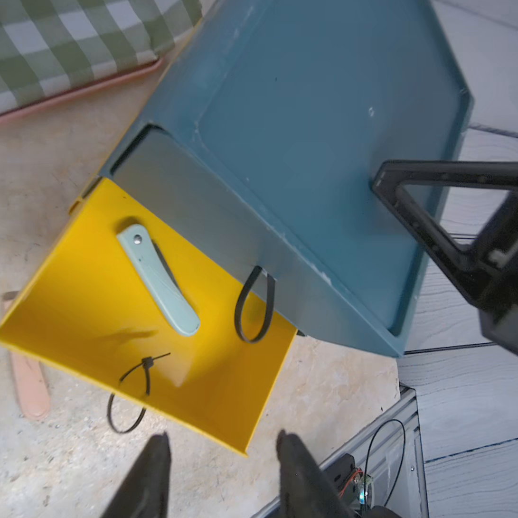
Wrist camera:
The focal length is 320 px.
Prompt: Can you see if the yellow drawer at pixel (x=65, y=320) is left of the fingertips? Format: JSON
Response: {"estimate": true}

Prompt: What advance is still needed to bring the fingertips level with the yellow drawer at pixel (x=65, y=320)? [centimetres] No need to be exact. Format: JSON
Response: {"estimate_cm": 12}

